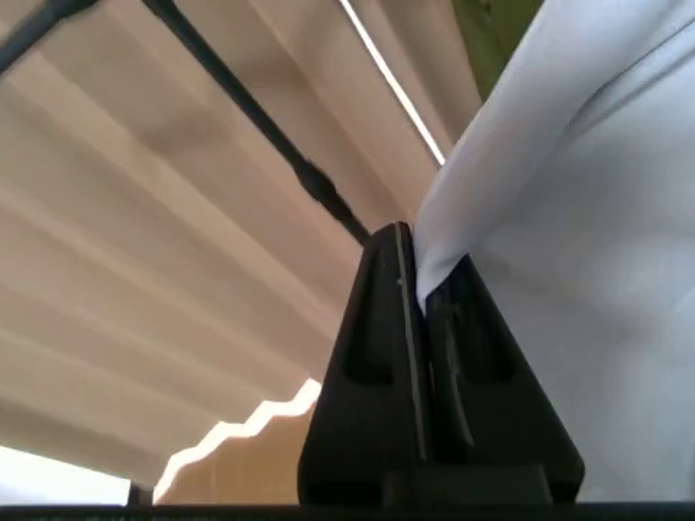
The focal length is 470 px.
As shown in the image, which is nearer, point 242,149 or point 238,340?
point 242,149

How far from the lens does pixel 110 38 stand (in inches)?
22.82

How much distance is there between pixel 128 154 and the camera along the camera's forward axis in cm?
70.8

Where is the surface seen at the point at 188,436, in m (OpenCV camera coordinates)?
(-0.502, 0.557, 1.514)

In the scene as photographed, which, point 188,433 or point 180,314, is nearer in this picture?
point 180,314

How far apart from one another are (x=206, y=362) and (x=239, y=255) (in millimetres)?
410

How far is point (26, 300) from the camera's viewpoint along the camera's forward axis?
3.053ft

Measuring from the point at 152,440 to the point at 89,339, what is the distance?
1.935ft

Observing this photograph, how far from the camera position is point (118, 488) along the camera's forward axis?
4.606ft

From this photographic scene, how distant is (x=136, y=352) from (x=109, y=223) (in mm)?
414

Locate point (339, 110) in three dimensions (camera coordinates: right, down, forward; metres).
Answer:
(-0.011, -0.222, 0.691)

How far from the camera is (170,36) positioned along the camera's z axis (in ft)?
1.948

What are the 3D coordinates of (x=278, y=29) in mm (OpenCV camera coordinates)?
(-87, -294, 597)

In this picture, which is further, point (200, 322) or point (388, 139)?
point (200, 322)

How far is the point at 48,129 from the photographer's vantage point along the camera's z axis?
2.205 feet

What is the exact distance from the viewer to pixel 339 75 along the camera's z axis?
2.130 ft

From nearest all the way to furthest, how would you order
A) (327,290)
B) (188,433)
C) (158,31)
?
(158,31), (327,290), (188,433)

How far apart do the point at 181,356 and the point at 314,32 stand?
0.833 metres

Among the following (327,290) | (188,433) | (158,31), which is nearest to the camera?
(158,31)

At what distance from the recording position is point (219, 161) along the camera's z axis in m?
0.729

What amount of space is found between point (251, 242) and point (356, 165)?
24.8 cm

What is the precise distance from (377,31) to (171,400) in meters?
1.106

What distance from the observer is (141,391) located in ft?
4.110
